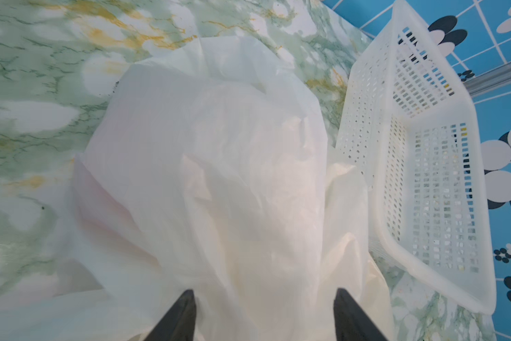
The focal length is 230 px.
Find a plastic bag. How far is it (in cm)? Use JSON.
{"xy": [207, 179], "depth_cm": 9.5}
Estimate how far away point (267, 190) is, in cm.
9.3
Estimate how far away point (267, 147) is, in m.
0.096
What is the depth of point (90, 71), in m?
0.190
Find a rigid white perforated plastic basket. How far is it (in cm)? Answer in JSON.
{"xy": [408, 130], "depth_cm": 47.4}
